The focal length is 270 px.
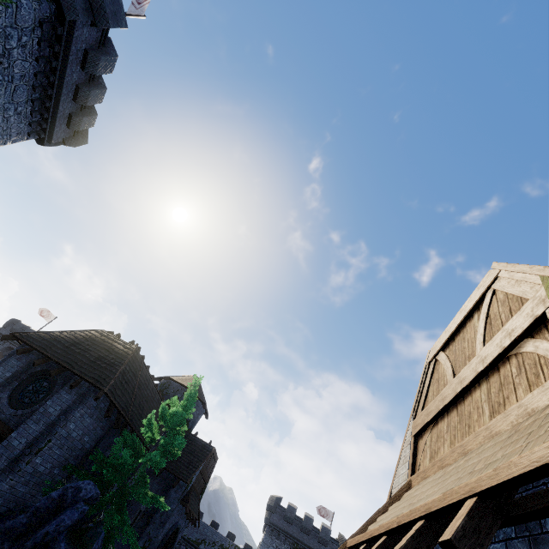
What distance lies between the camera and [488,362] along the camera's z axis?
13.9 feet

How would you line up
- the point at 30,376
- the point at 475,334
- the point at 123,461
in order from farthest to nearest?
the point at 30,376 → the point at 123,461 → the point at 475,334

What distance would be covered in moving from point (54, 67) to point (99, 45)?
107 inches

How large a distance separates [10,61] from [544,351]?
2238 centimetres

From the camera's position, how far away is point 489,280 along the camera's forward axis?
5.18 meters

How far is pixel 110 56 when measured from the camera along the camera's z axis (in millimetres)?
16094

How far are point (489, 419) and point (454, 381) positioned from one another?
4.27 ft

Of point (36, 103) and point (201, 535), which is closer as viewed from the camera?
point (36, 103)

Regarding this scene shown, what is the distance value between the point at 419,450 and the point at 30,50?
22.8 metres

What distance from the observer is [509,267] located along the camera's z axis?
4.57 m

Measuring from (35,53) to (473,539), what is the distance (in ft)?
74.0

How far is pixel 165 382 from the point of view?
2678 cm

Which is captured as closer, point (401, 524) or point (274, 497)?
point (401, 524)

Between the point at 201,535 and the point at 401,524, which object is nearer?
the point at 401,524

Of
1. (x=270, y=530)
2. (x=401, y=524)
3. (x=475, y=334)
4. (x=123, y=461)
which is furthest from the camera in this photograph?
(x=270, y=530)

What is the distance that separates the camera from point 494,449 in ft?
9.87

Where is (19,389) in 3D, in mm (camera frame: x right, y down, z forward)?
(-12551, 5674, 13500)

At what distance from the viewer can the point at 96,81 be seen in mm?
17812

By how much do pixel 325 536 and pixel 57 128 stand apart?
53.2 m

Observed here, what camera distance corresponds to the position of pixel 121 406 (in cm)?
1466

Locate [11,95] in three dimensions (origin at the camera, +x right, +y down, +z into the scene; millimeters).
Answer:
(-14532, -9885, 15172)

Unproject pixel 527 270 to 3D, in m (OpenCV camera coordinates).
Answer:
(3.72, -0.06, 4.03)

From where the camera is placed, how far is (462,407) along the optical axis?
4.74 m
